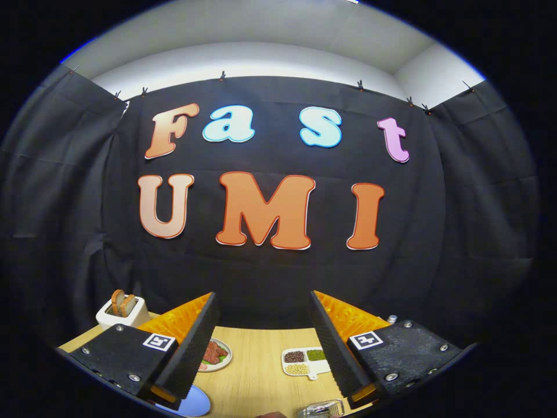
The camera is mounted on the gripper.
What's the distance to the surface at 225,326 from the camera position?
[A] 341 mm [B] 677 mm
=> [B] 677 mm
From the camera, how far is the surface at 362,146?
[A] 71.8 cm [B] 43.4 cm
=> [A] 71.8 cm
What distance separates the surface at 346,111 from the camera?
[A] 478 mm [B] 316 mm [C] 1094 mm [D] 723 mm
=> [D] 723 mm
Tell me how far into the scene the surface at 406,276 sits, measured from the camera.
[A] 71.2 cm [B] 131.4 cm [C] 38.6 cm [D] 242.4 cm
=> [A] 71.2 cm
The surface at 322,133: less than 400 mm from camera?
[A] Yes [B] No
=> [B] No
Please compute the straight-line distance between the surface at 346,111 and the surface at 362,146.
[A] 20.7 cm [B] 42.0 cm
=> [A] 20.7 cm
